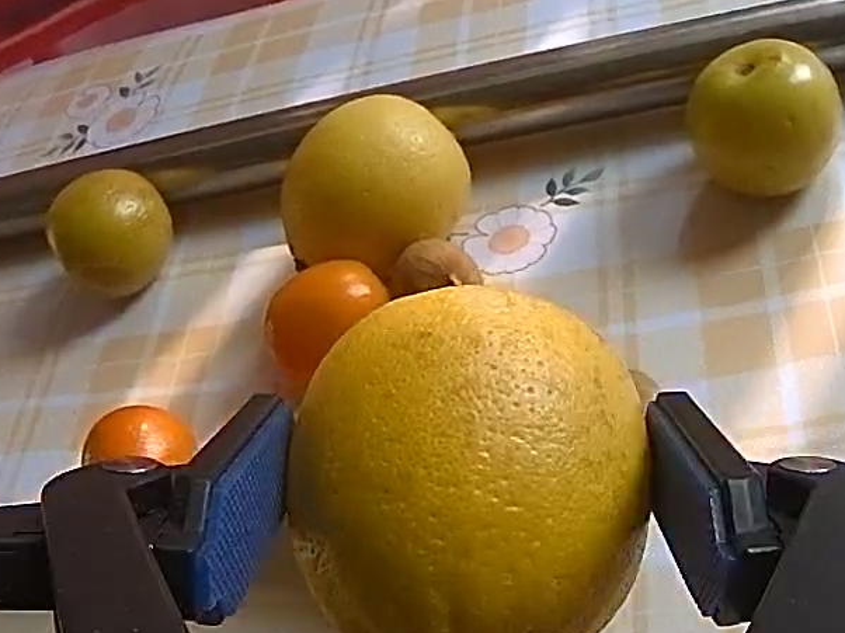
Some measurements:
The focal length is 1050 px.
<question>Cutting the photo along a vertical line between the lemon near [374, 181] and the green apple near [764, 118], which half, left or right, would the lemon end up in?</question>
<answer>left</answer>
<question>If air were blown at the green apple from the outside inward toward the photo's middle, which way would the green apple be pushed, left or right?</question>
<answer>left</answer>
